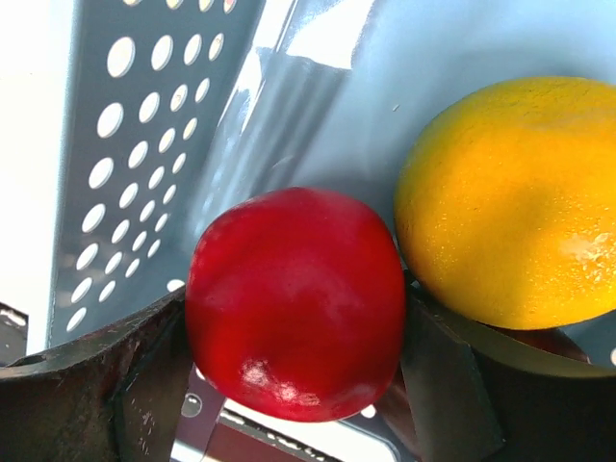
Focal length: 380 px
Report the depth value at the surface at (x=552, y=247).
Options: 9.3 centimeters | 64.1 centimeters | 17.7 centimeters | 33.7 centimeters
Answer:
9.3 centimeters
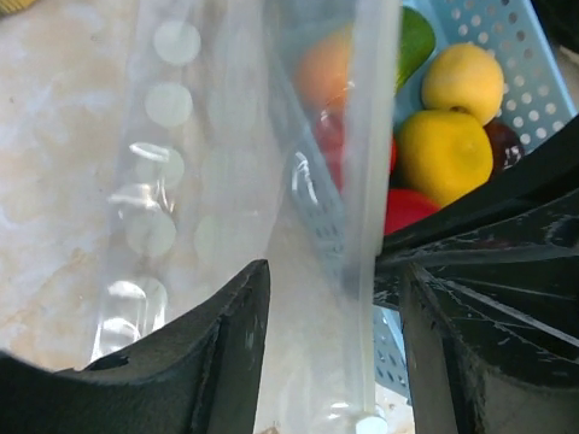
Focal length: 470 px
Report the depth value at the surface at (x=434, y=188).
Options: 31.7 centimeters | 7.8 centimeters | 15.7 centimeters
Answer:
31.7 centimeters
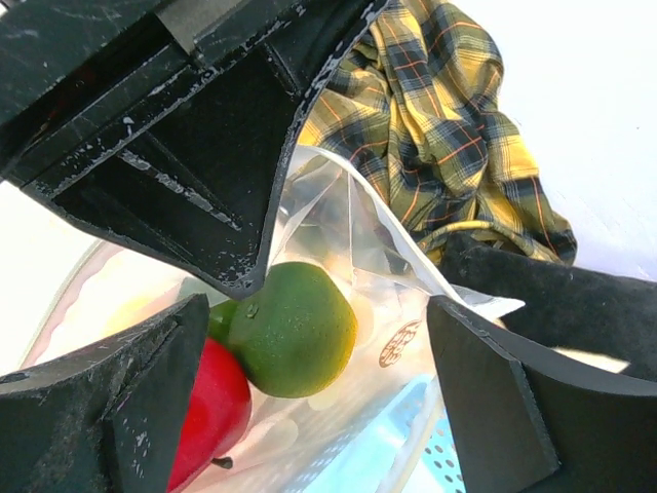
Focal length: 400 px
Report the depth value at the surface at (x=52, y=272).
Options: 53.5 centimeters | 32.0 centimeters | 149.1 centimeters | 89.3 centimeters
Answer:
32.0 centimeters
